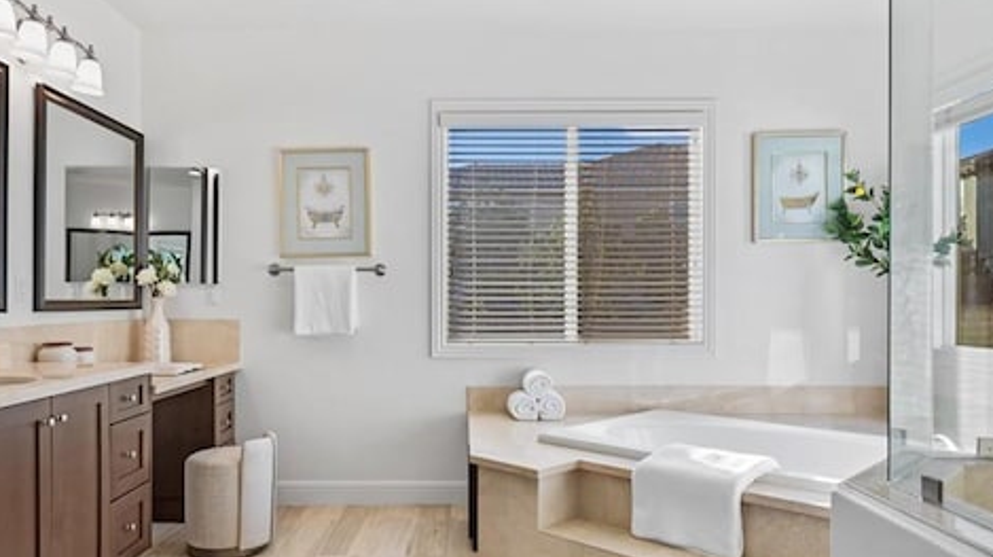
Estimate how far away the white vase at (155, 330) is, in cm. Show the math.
Edge pixels: (157, 296), (157, 363)
True size ≈ 34.0 cm
Apparent size = 363 - 296 = 67 px
Focal length ≈ 690 px
Distance from the camera = focal length · true size / apparent size = 690 · 34.0 / 67 = 350.1 cm
